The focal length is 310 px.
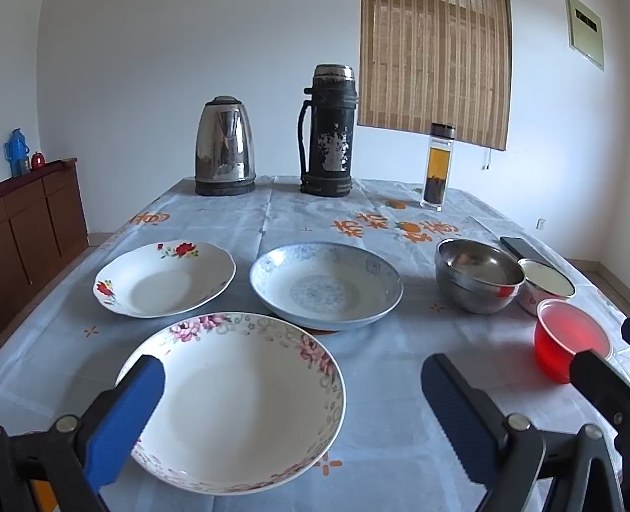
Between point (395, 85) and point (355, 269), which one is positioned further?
point (395, 85)

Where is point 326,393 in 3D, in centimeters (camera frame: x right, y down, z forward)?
(1.0, 10.4, 22.0)

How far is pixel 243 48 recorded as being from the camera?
5.271 ft

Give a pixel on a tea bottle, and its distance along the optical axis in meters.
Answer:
(438, 167), 0.707 meters

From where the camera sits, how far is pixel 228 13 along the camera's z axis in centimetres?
148.4

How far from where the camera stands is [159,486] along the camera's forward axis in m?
0.144

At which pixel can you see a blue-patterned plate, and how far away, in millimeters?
(326,285), 383 millimeters

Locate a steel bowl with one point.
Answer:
[478, 275]

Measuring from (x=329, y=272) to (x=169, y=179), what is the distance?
1970mm

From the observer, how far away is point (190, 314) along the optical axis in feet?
1.022

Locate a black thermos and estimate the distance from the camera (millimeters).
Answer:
[328,132], 690 millimeters

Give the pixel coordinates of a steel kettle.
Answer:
(224,147)

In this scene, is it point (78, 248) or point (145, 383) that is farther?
point (78, 248)

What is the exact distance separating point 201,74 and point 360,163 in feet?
4.014

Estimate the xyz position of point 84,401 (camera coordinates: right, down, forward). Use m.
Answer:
(-0.195, 0.124, 0.189)

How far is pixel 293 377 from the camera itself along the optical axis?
0.245 meters

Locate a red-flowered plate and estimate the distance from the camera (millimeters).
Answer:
(164, 278), 369 millimeters

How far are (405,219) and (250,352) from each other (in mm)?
494

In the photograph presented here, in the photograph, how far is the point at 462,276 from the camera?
323 mm

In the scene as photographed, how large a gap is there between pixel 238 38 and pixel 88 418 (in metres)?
2.119

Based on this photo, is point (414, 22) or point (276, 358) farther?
point (414, 22)

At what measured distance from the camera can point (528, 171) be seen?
6.600 ft

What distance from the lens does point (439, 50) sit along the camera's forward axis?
1.668 meters
